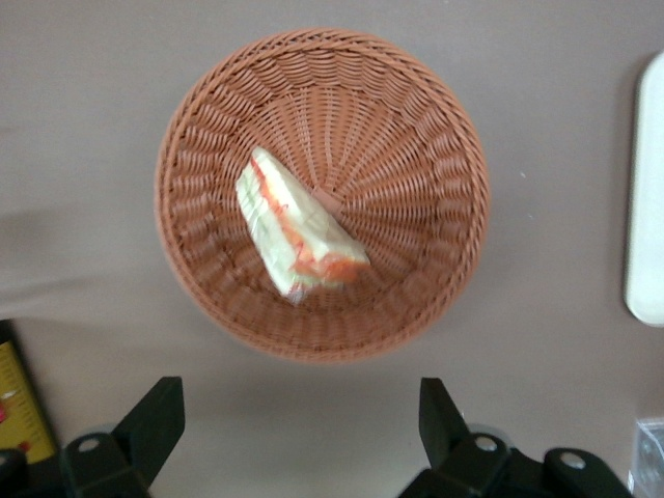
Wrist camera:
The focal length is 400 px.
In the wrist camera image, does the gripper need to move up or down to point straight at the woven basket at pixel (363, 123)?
Up
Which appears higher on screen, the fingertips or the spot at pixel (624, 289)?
The spot at pixel (624, 289)
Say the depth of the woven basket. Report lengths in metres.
0.37 m
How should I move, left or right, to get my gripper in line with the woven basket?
Right
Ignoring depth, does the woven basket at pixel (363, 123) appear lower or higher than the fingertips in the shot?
Higher
